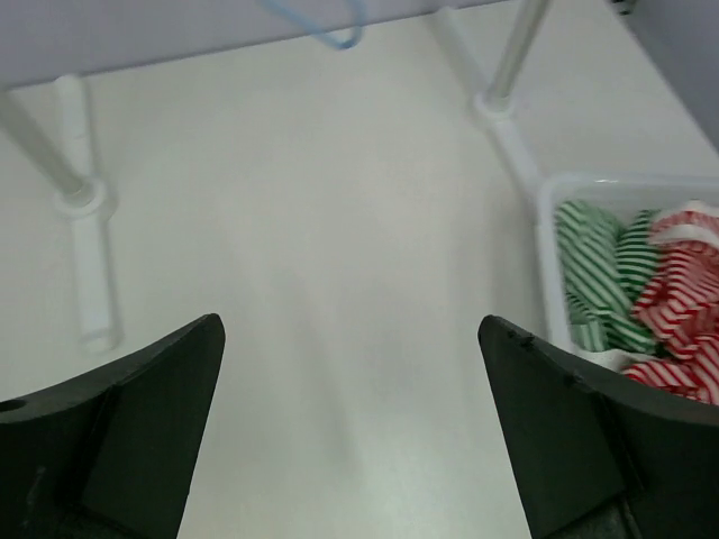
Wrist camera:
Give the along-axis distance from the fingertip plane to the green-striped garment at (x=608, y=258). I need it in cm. 20.3
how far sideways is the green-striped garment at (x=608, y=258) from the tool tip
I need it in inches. right 9.4
